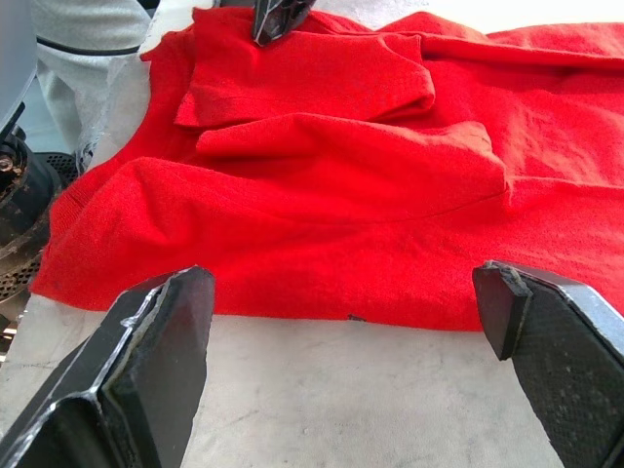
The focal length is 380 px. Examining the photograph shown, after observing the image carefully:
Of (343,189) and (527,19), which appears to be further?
(527,19)

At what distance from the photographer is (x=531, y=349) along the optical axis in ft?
0.262

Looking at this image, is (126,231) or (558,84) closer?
(126,231)

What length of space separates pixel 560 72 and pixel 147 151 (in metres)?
0.216

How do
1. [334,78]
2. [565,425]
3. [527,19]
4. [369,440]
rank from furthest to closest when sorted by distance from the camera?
1. [527,19]
2. [334,78]
3. [369,440]
4. [565,425]

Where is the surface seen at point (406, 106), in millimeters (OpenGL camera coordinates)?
(44, 58, -176)

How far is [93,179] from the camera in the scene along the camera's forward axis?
0.155 metres

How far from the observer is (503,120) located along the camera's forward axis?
181mm

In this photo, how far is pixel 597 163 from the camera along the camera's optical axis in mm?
161

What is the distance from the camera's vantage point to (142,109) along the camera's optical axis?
201 mm

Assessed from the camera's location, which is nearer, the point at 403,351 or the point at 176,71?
the point at 403,351

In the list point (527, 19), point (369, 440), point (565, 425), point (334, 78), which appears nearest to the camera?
point (565, 425)

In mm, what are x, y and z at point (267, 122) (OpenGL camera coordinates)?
(-18, 44, -154)

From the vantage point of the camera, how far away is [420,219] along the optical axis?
0.144m

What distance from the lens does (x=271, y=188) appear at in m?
0.145

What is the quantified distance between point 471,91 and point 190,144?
0.467 feet

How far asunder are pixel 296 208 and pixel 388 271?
40mm

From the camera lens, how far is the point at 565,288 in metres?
0.073

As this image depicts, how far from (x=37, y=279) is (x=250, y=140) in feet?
0.305

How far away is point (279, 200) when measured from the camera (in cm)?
14.1

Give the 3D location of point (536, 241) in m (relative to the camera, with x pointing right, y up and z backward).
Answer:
(0.082, -0.004, -0.137)

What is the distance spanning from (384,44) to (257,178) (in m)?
0.095

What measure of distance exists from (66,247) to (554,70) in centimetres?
24.3
